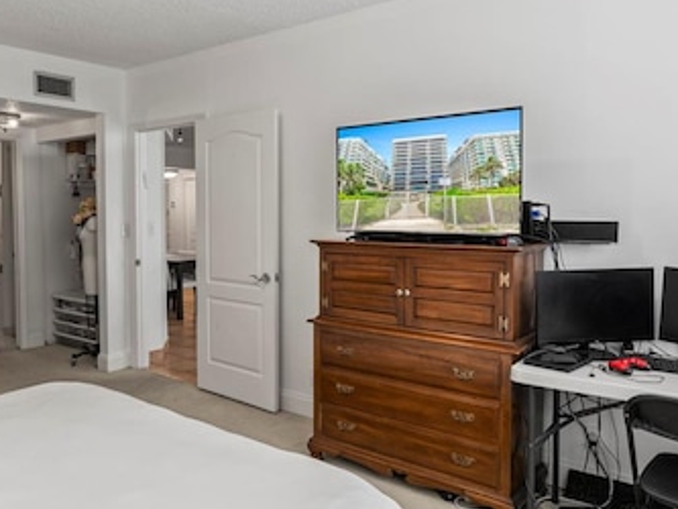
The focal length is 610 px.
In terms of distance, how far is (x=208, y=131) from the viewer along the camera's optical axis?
4.50 m

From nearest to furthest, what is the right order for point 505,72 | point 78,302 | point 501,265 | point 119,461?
1. point 119,461
2. point 501,265
3. point 505,72
4. point 78,302

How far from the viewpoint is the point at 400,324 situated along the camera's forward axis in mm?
3088

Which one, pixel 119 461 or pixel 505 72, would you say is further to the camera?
pixel 505 72

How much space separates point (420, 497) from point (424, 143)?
5.66 feet

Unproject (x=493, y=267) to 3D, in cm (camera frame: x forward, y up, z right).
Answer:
(281, -5, 67)

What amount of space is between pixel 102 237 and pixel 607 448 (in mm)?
3960

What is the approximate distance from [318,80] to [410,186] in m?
1.20

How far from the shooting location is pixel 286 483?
1.78 m

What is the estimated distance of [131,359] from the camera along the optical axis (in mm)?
5283

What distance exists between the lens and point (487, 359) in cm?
282

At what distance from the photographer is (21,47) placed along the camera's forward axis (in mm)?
4246

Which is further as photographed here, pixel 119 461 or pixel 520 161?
pixel 520 161

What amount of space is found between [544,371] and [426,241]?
80 cm

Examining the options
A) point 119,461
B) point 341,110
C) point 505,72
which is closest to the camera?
point 119,461

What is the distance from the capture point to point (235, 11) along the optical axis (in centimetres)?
365

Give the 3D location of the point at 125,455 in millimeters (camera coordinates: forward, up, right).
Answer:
(1906, -639, -685)

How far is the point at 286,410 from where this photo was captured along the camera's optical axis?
4.26 metres

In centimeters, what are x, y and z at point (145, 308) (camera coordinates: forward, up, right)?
(531, -48, -173)

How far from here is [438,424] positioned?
297cm

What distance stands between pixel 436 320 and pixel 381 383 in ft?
1.46

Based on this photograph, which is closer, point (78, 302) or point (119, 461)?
point (119, 461)

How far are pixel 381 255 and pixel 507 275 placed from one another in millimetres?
636
